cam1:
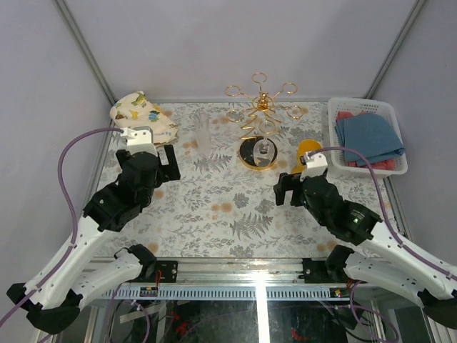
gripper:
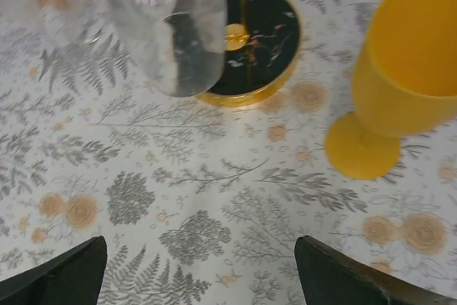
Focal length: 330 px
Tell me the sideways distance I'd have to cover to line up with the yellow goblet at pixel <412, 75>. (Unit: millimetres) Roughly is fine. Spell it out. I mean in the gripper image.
one hundred fifty-four millimetres to the right

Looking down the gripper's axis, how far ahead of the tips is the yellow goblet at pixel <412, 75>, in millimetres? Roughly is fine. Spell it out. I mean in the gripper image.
one hundred forty-six millimetres

